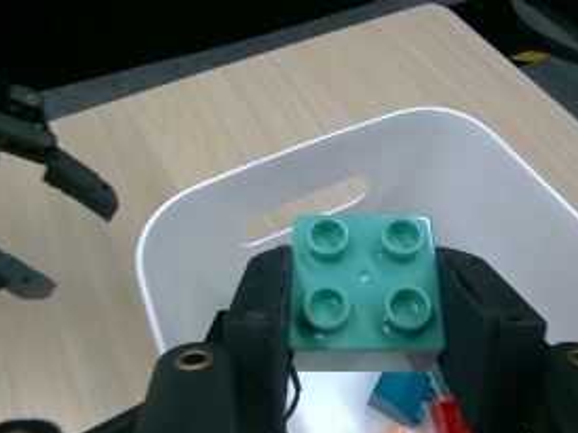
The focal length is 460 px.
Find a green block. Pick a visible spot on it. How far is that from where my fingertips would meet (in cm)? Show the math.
Where the fingertips would meet: pixel (357, 280), depth ≈ 11.2 cm
Green block: pixel (363, 322), depth ≈ 9.2 cm
Forward = object depth - fingertip depth = 9.2 - 11.2 = -2.0 cm
Right of the fingertips ≈ 0.0 cm
Down from the fingertips ≈ 0.7 cm
Total distance = sqrt(forward^2 + right^2 + down^2) = sqrt((-2.0)^2 + 0.0^2 + 0.7^2) = 2.1 cm
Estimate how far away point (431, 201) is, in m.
0.282
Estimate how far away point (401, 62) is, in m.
0.487
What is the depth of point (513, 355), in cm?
7.2
